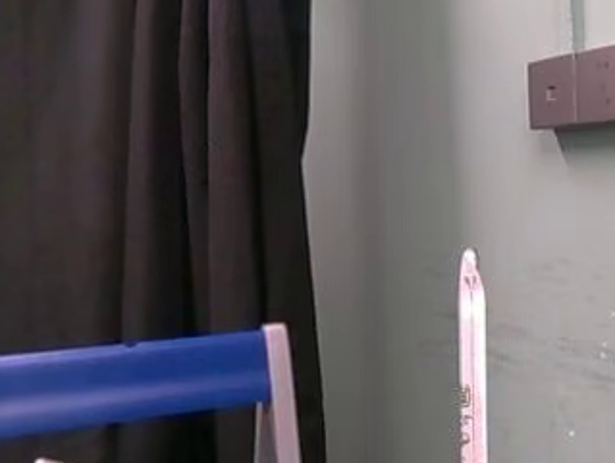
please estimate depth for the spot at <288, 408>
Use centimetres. Along the camera's viewing axis, the spot at <288, 408> is 76.5 centimetres out.
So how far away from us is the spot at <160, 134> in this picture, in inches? Along the camera's viewing axis, the spot at <160, 134> is 49.1 inches out.
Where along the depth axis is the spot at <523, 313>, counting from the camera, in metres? The spot at <523, 313> sits 1.028 metres from the camera.
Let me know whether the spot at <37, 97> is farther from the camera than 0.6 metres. Yep
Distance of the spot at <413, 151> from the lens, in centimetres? The spot at <413, 151> has a depth from the camera of 126.9 centimetres.
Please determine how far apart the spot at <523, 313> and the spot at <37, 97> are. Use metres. The actual distance between the spot at <523, 313> and the spot at <37, 97> is close to 0.879 metres.
